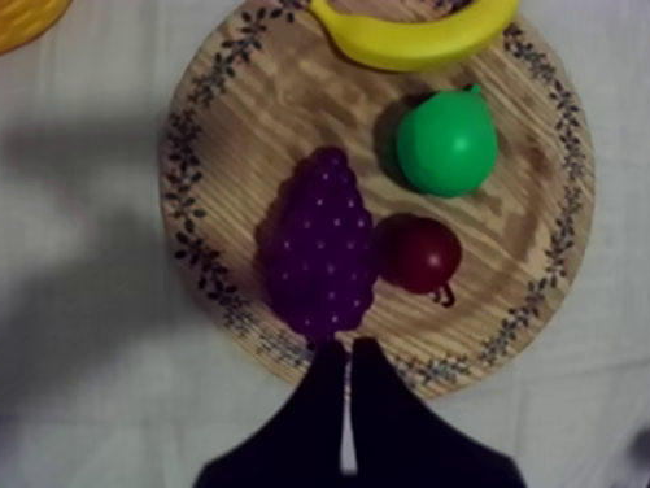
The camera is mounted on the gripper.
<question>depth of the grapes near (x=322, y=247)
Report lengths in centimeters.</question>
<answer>Approximately 29.5 centimeters</answer>
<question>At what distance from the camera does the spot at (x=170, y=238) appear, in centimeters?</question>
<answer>Approximately 31.9 centimeters</answer>
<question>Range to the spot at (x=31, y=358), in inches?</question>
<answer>Approximately 12.5 inches</answer>
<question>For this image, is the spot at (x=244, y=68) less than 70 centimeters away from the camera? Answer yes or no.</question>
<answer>Yes</answer>
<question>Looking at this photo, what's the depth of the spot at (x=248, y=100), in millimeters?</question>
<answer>Approximately 325 millimeters</answer>
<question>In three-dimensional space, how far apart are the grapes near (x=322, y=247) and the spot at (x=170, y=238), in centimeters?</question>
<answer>Approximately 10.3 centimeters</answer>
